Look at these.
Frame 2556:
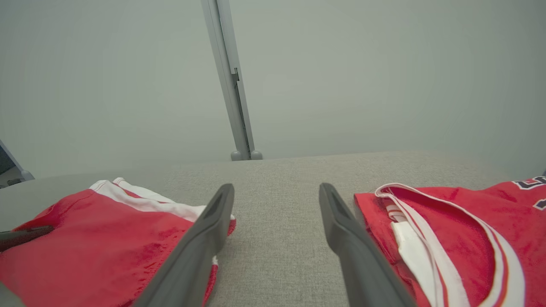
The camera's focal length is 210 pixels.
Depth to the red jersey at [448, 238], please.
17.7 centimeters.
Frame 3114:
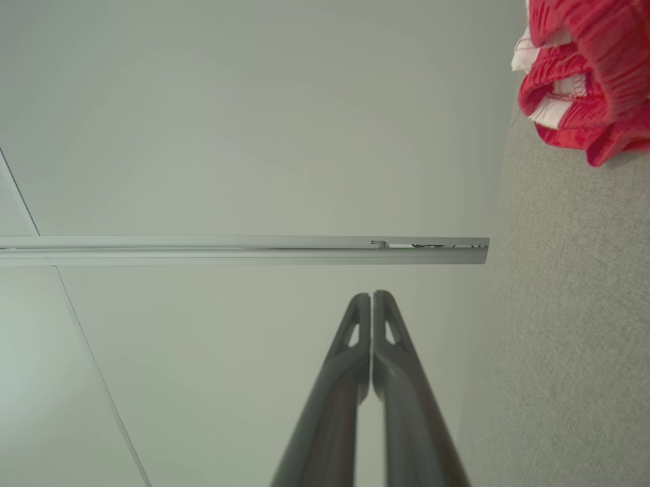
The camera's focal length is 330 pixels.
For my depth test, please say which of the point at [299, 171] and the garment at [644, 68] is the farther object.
The point at [299, 171].
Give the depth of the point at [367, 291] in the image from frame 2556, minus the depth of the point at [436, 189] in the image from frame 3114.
-62.0 centimeters.
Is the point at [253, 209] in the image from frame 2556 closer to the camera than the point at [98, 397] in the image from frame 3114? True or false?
True.
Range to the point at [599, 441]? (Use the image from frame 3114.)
16.3 centimeters.
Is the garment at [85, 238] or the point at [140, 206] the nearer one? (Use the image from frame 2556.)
The garment at [85, 238].
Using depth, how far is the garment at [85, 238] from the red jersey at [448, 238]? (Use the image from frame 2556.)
37.5 centimeters.
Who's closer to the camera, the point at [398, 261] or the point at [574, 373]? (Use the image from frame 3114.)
The point at [574, 373].
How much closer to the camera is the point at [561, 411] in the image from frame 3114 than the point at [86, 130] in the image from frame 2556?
56.5 centimeters.
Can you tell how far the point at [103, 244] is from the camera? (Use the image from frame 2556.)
22.8 centimeters.
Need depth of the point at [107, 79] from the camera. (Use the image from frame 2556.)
66.2 centimeters.
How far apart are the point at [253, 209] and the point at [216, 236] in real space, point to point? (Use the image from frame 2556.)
18.8 centimeters.
